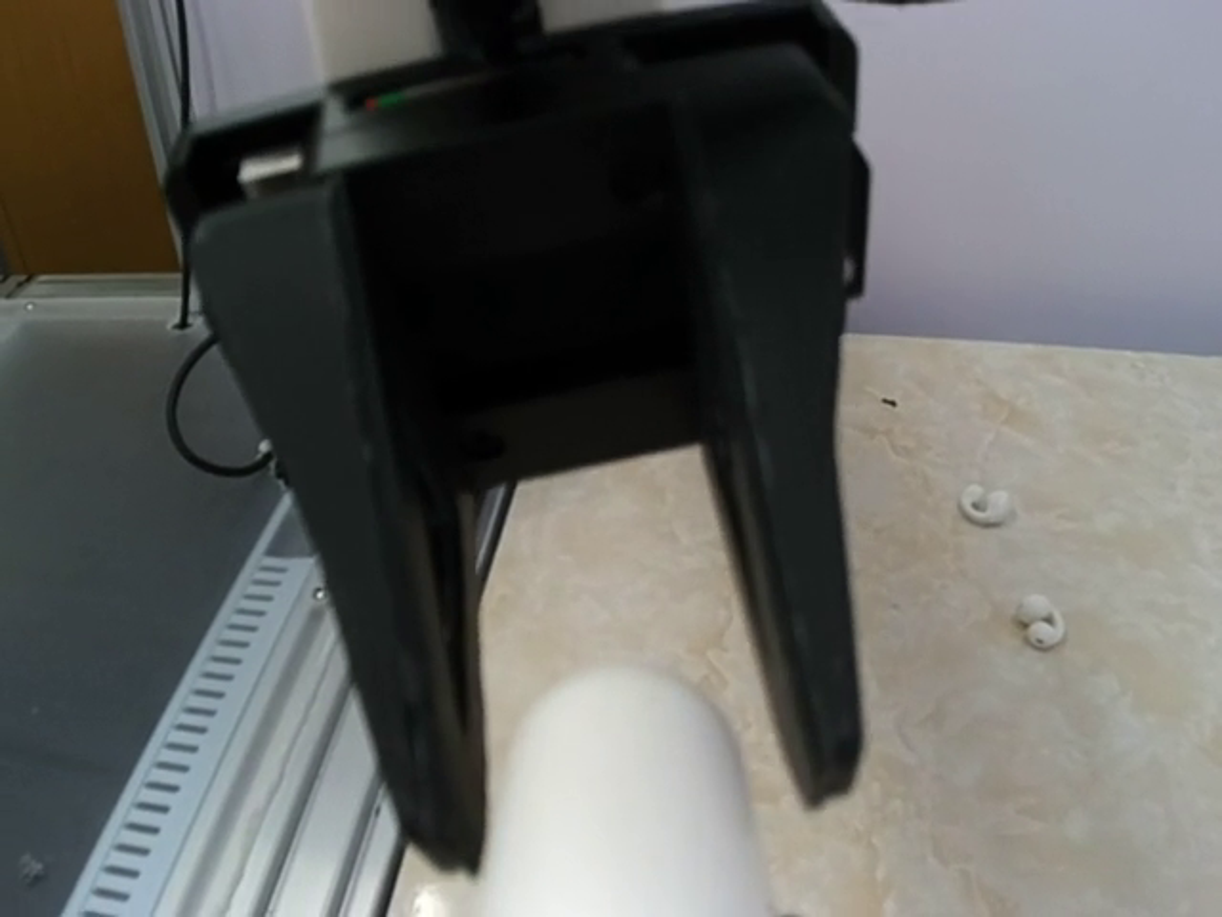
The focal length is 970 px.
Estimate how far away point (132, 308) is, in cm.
75.9
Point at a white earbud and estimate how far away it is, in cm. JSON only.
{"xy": [982, 507], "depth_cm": 52.4}
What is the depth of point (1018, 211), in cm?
66.4
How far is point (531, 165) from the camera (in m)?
0.118
